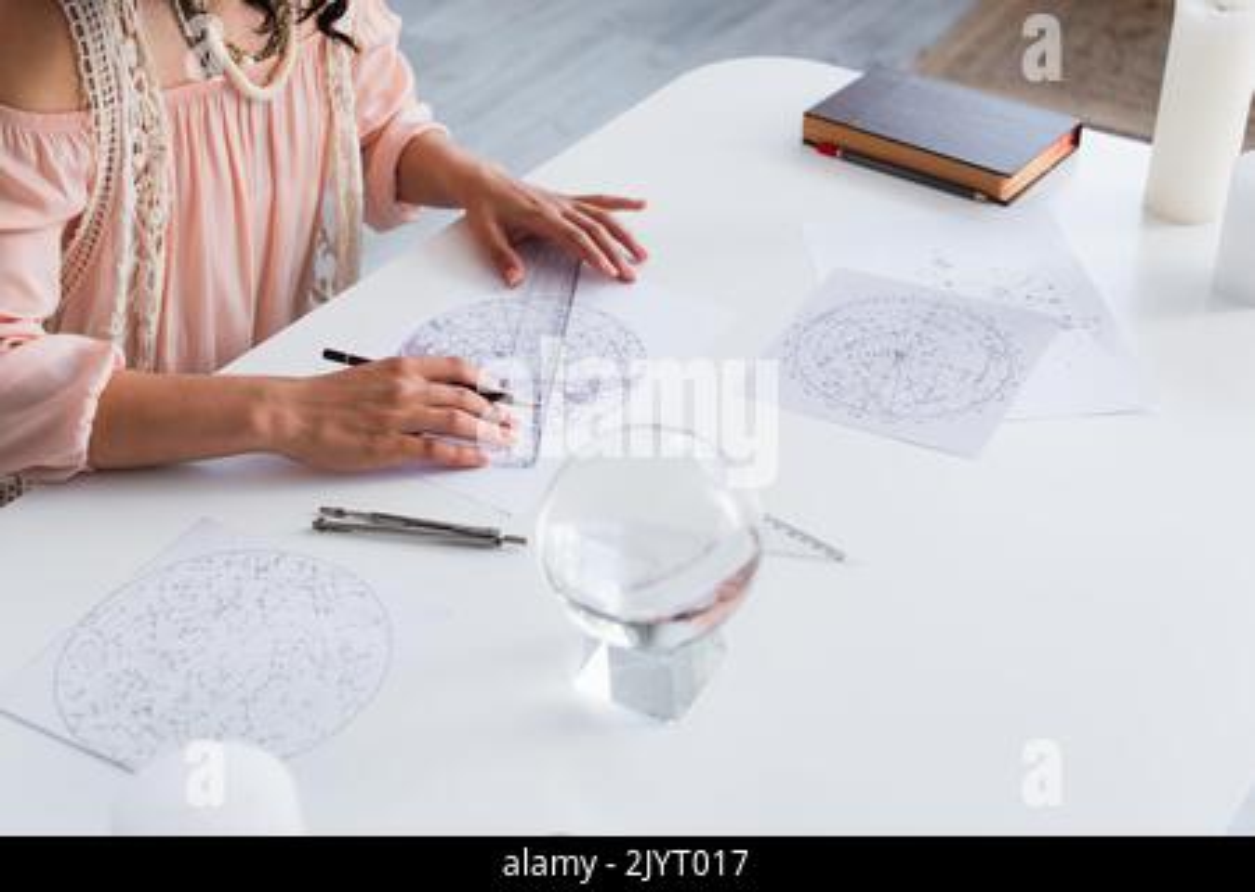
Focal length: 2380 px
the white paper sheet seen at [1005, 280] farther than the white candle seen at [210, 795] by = 0.48m
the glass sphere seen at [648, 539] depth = 1.16m
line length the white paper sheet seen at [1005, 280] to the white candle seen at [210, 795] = 0.69m
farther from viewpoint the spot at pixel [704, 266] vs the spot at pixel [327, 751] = the spot at pixel [704, 266]
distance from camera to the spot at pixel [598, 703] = 1.21m
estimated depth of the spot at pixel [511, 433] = 1.38m
